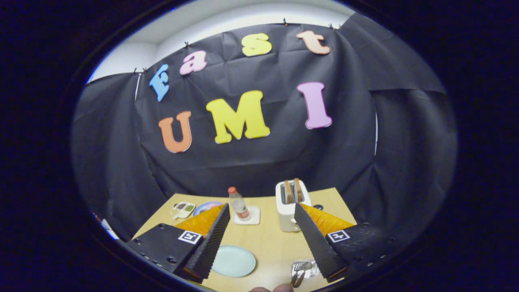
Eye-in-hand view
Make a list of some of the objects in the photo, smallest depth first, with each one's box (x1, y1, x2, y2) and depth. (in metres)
1. white toaster: [275, 178, 312, 232]; 0.435 m
2. plastic bottle: [228, 187, 251, 221]; 0.481 m
3. white square coaster: [232, 206, 260, 225]; 0.585 m
4. white paint palette: [171, 202, 195, 219]; 0.588 m
5. pink letter: [297, 82, 332, 129]; 0.626 m
6. yellow letter: [206, 90, 270, 144]; 0.709 m
7. orange letter: [159, 111, 191, 153]; 0.806 m

